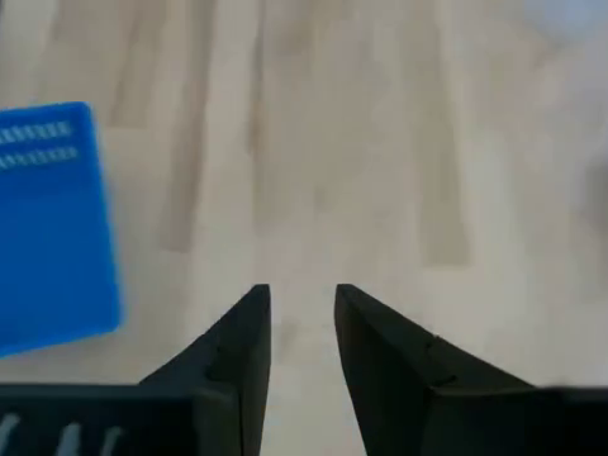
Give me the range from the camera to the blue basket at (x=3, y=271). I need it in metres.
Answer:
0.282 metres
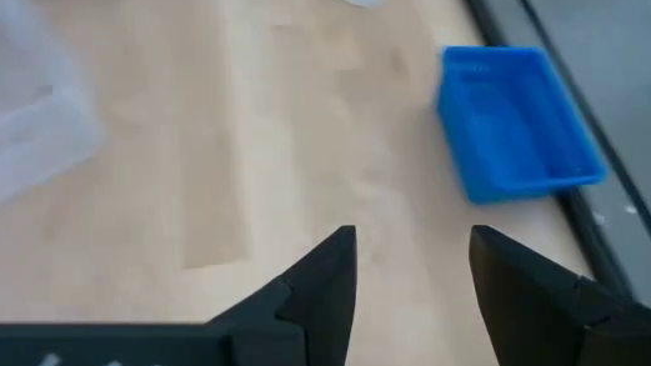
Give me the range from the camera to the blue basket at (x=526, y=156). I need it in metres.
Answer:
0.409 metres
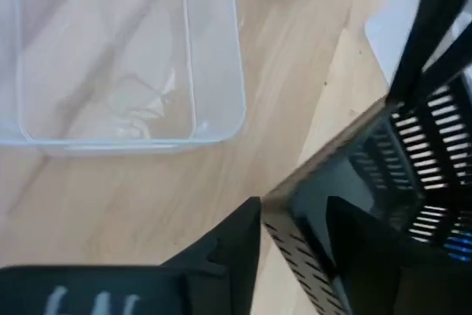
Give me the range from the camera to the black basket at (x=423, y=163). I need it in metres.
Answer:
0.215 metres
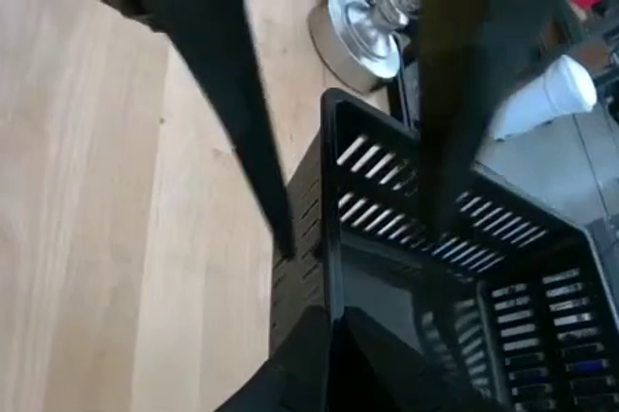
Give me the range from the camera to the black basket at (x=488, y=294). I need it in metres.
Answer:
0.242 metres
